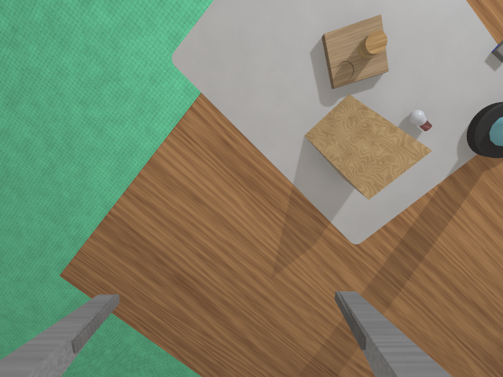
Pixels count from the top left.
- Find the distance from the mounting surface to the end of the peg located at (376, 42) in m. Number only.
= 0.034
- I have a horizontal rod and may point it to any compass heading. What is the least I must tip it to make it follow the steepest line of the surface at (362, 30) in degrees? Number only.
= 0
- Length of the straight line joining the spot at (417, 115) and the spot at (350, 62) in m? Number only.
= 0.138
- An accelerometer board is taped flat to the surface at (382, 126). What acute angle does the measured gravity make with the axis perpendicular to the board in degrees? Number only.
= 48
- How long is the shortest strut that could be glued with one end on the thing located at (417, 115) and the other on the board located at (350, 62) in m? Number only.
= 0.078
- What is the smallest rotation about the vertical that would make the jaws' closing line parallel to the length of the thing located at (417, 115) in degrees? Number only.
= 40
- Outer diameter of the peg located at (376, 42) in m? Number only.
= 0.029
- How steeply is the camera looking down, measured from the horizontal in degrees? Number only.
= 73
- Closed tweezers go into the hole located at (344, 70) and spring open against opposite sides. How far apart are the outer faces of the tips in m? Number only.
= 0.029
